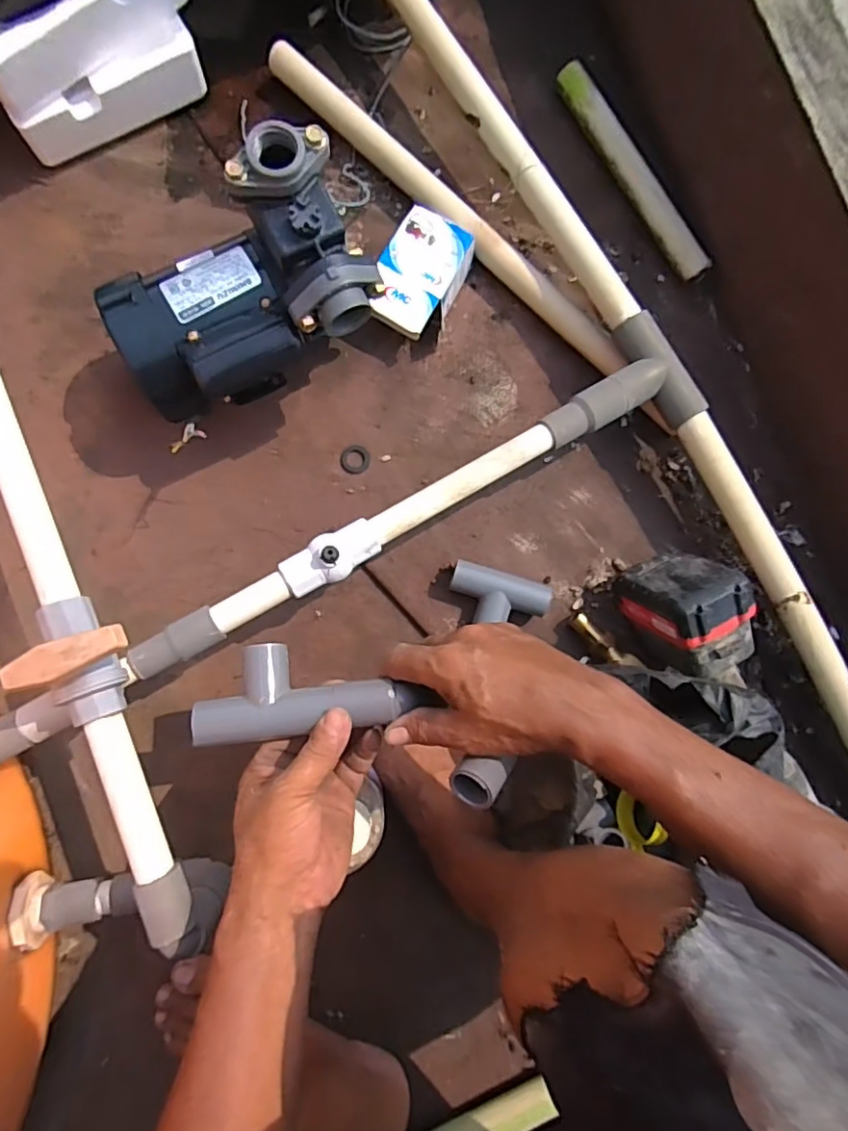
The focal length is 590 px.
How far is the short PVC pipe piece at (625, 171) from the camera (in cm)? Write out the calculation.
Opposite edges: (564, 67), (699, 275)
Real size ≈ 28.1 cm
Size in the image = √((699 − 564)² + (275 − 67)²) = 248 px
Depth = focal length × real size ÷ size in the image = 590 × 28.1 ÷ 248 = 66.9 cm
